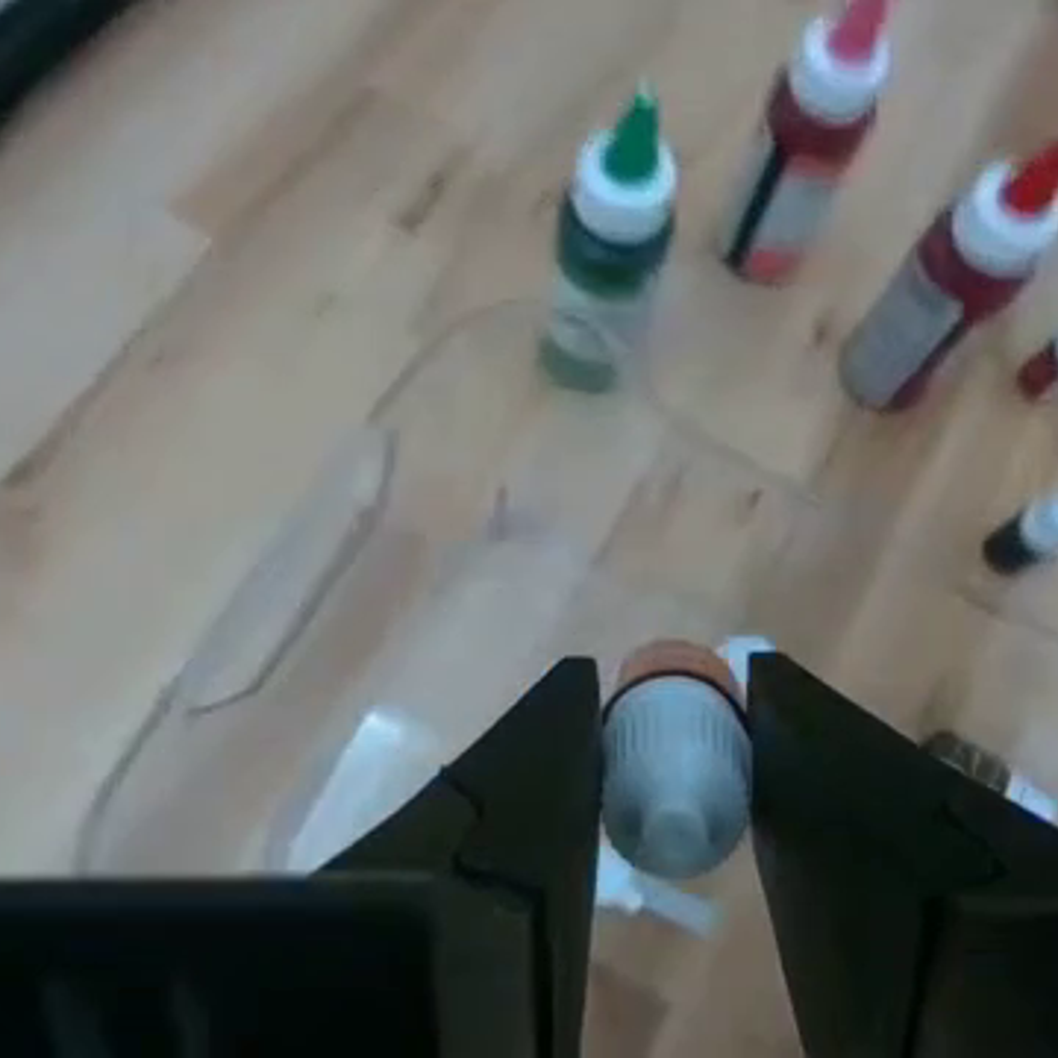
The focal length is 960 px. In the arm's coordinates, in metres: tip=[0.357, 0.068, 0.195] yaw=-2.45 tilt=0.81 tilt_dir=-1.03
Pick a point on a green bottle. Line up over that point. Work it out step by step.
Green bottle: at (618, 210)
Spot straight below the gripper: (683, 704)
Error right in the picture ≈ 0.008 m, after correcting for the viewing angle (in raw pixels, the point is left of the landing spot)
Error up in the picture ≈ 0.161 m
Picture right, in the arm's axes = (cos(yaw), sin(yaw)) = (cos(-2.45), sin(-2.45)) = (-0.770, -0.638)
Picture up, in the arm's axes = (-sin(yaw), cos(yaw)) = (0.638, -0.770)
Move = error right × picture right + error up × picture up = 0.008 × (-0.770, -0.638) + 0.161 × (0.638, -0.770) = (0.097, -0.129) m
Goal = tip + move = (0.357, 0.068) + (0.097, -0.129) = (0.454, -0.061) m
Distance to move = √(0.097² + (-0.129)²) = 0.161 m
Already lined up (within 0.02 m)? 0.161 ≥ 0.02, so no
